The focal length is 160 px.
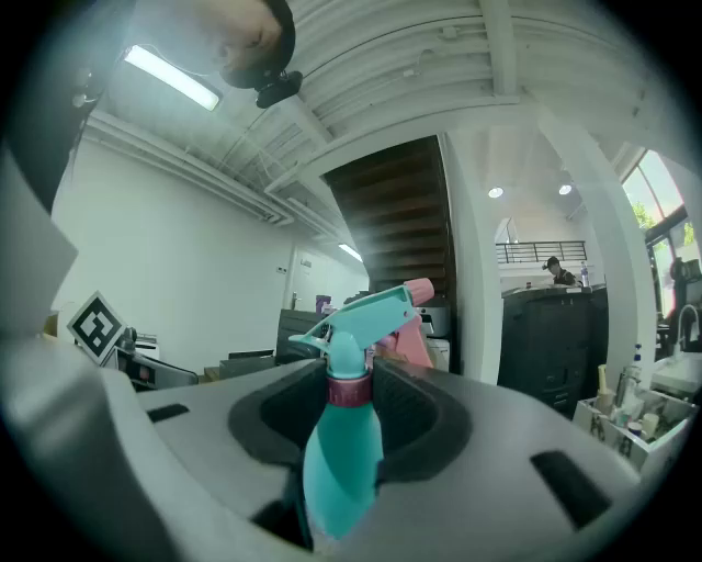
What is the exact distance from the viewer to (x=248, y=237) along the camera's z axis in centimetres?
223.3

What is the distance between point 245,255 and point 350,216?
1.63 m

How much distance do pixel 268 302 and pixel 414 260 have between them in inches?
92.06

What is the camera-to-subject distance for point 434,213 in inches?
69.97

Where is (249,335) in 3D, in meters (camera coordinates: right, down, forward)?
(-1.521, 0.844, 2.177)

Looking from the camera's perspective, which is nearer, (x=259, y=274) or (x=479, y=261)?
(x=479, y=261)

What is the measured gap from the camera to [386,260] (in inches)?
97.98

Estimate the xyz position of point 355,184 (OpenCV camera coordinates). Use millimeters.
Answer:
(53, -1125, 1830)

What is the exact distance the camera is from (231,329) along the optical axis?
1967mm

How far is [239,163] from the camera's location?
1.63 metres

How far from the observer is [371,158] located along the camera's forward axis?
5.158 ft

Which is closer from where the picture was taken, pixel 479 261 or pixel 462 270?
pixel 479 261

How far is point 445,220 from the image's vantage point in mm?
1739

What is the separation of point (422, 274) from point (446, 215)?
930 mm

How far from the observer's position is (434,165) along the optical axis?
1.37 meters

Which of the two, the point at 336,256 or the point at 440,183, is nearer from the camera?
the point at 440,183

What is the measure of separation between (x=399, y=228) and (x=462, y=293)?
3.566 ft

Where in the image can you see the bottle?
(340, 462)
